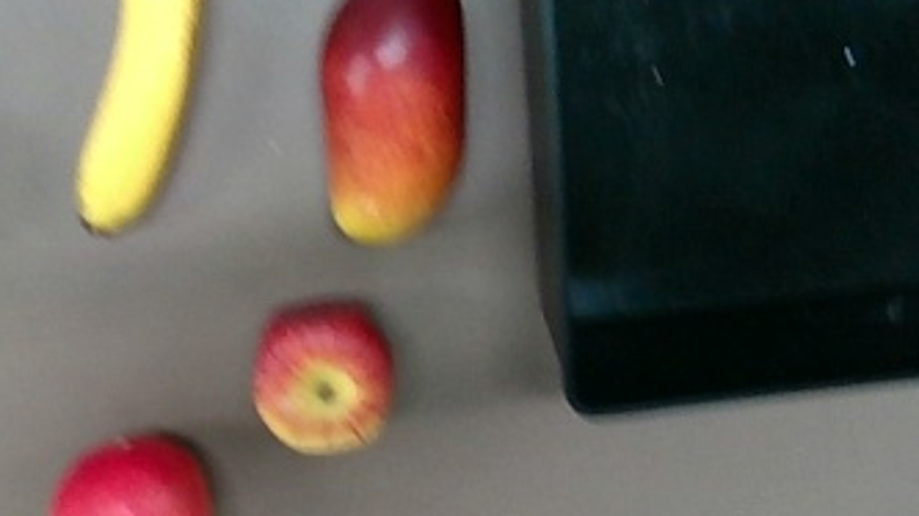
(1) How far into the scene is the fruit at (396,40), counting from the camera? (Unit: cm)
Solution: That's 43.4 cm.
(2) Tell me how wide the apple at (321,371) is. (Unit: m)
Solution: 0.062 m
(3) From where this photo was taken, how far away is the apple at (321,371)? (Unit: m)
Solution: The depth is 0.473 m.
